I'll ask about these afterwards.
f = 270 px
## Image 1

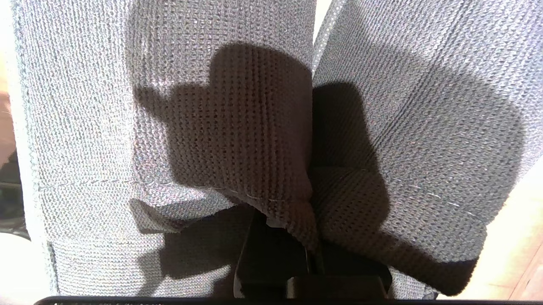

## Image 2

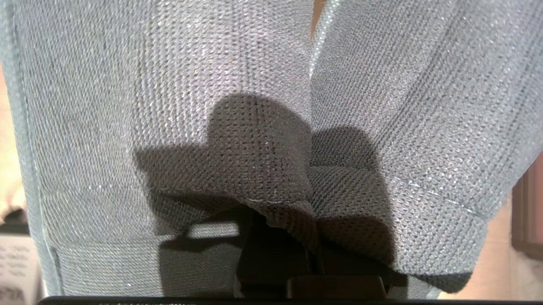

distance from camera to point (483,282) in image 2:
579 mm
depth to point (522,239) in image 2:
578 mm
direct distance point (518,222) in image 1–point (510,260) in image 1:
86 mm
